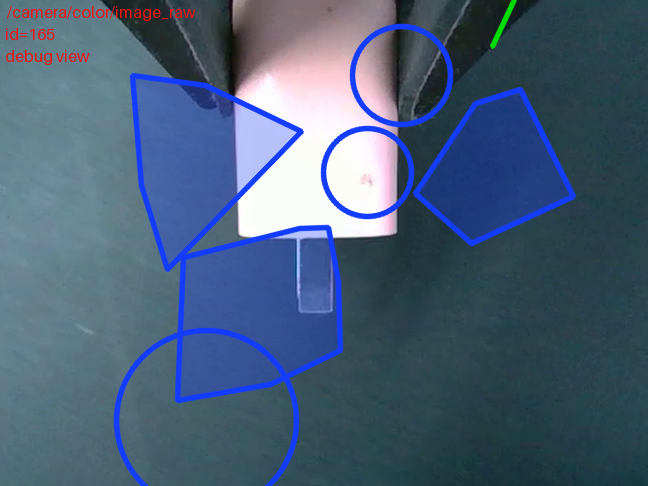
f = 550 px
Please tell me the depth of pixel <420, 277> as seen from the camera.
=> Looks like 157 mm.
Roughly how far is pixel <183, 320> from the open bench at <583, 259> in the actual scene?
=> 117 mm
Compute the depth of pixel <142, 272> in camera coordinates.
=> Roughly 152 mm.
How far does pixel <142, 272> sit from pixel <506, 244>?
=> Roughly 104 mm in a straight line.
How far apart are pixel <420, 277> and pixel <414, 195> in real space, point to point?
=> Somewhere around 24 mm.
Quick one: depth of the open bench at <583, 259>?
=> I'd estimate 161 mm.
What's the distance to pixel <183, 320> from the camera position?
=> Around 152 mm.
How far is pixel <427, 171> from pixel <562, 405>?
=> It comes to 79 mm.
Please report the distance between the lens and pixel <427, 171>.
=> Maybe 159 mm.
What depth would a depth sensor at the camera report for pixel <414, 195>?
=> The depth is 158 mm.
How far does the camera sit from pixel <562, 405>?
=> The depth is 158 mm.
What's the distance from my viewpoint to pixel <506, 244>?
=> About 159 mm from the camera.
